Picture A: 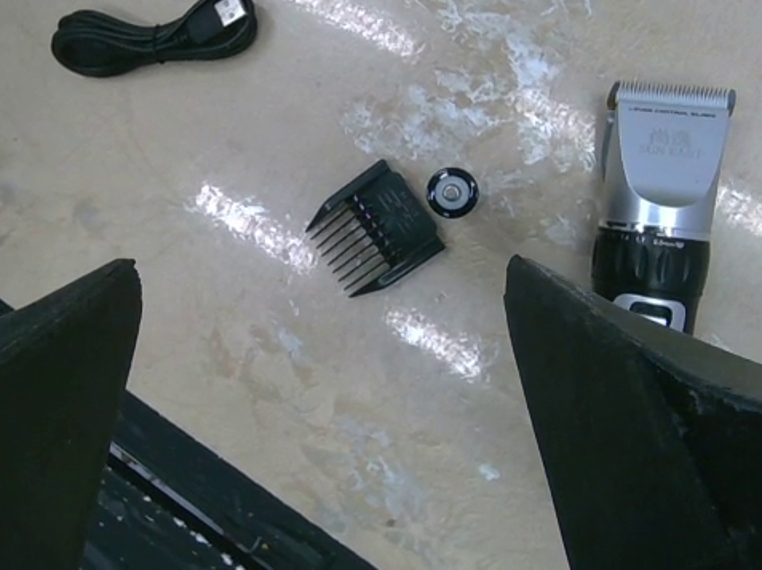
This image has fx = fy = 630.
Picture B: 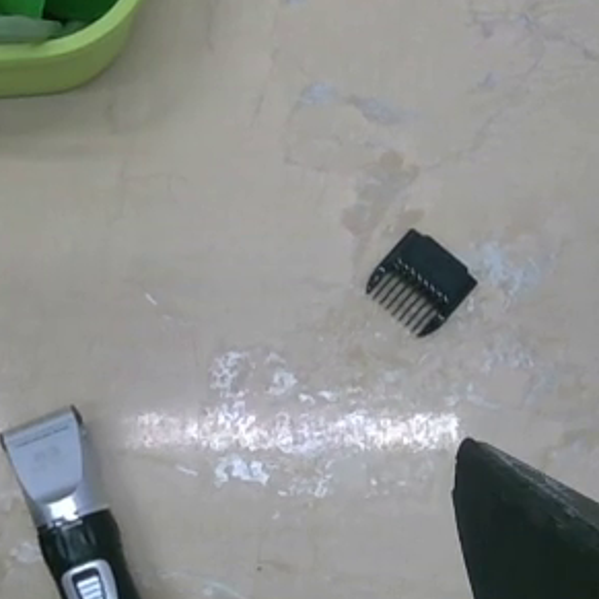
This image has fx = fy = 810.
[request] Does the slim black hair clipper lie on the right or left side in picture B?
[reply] left
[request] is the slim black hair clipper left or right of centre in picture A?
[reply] right
